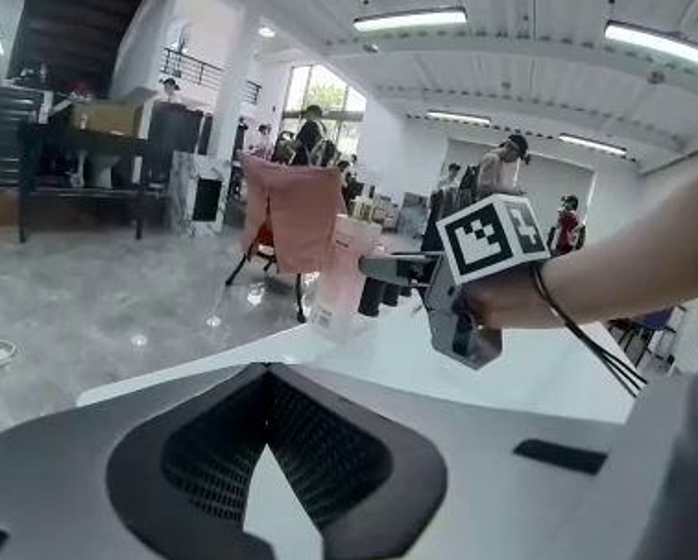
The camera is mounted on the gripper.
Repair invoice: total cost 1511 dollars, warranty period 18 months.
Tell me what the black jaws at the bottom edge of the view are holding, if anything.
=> The black jaws at the bottom don't appear to be holding anything.
Work out how far pixel (298, 241) is from pixel (263, 276). Give it in m.
=> 0.73 m.
Between pixel (157, 143) and the bottle seen at (335, 287), which is further from where the shot was taken?
=> Pixel (157, 143).
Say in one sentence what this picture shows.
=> It shows a person's hand using a marker-topped gripper device near a pink container at a white table in a large, bright room with other people in it.
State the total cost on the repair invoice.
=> 1511 dollars
which of pixel (263, 276) and pixel (495, 398) does the camera see from farther away
=> Pixel (263, 276).
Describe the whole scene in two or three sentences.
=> A bright, high-ceilinged indoor space with a shiny grey floor has several people standing in the background. In front, a hand works a dark gripper device topped with a white cube bearing black square markers, next to a pale pink container above a white table. A pink cloth hangs over a chair, and an open cardboard box sits on a dark table to the left.
depth from camera for pixel (13, 187)
Give it in m.
=> 1.13 m.
